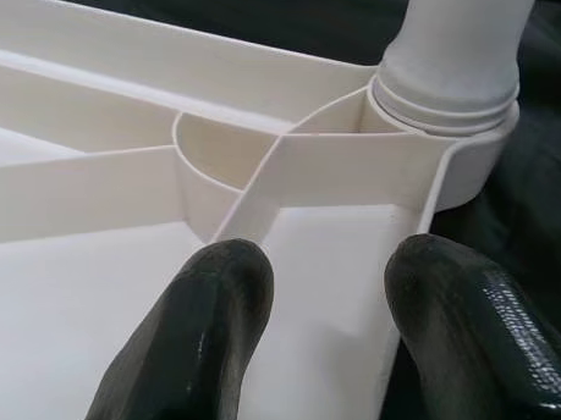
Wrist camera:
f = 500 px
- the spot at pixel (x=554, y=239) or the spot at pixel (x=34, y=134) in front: the spot at pixel (x=554, y=239)
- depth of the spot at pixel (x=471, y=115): 7.4 inches
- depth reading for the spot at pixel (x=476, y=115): 7.4 inches
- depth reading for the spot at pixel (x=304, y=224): 7.5 inches
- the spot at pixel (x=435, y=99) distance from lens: 7.3 inches
